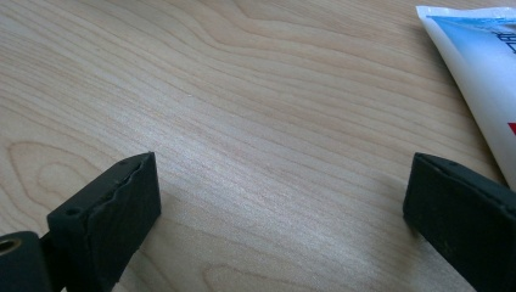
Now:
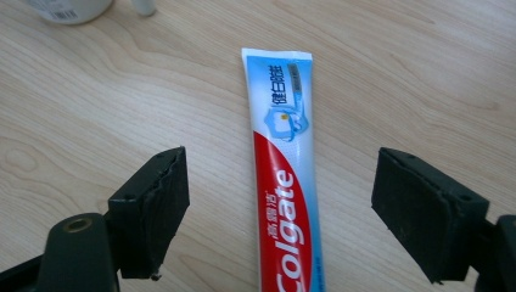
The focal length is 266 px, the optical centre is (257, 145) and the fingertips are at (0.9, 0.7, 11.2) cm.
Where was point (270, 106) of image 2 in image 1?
out of view
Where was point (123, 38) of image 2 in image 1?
[222, 4]
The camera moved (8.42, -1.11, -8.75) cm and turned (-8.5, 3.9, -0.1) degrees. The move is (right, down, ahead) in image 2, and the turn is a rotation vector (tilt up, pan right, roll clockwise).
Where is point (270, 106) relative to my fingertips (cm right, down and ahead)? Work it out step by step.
Same point in image 1: out of view, so can't triangulate
Depth ≈ 18.5 cm
Right of the camera = (x - centre x) * depth / focal length = (270 - 257) * 18.5 / 266 = 0.9 cm
Down from the camera = (y - centre y) * depth / focal length = (106 - 145) * 18.5 / 266 = -2.7 cm
Offset = (right, down, depth) - fingertips = (0.9, -2.7, 18.5) - (0.9, 0.7, 11.2) = (0.0, -3.4, 7.3) cm
Would the fingertips close on that exact spot? no
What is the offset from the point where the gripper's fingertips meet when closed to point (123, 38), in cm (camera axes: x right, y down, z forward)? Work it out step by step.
Same point in image 1: (222, 4)
Lens distortion: small
With the camera's turn undone = (222, 4) rotated by (8.5, -3.9, 0.1) degrees = (199, -54)
Disparity in y = -54 - 38 = -92 px
Pixels from centre = -54 - 145 = -199 px
Depth = (focal length * move down - pixels from centre * move ahead) / disparity = (266 * (-1.11) - (-199) * (-8.75)) / (-92) = (-295.26 - 1741.25) / (-92) = -2036.51 / (-92) = 22.1 cm
Right of the camera ≈ -11.2 cm
Down from the camera ≈ -9.1 cm
Offset = (right, down, depth) - fingertips = (-11.2, -9.1, 22.1) - (0.9, 0.7, 11.2) = (-12.1, -9.8, 10.9) cm
Would the fingertips close on that exact spot? no
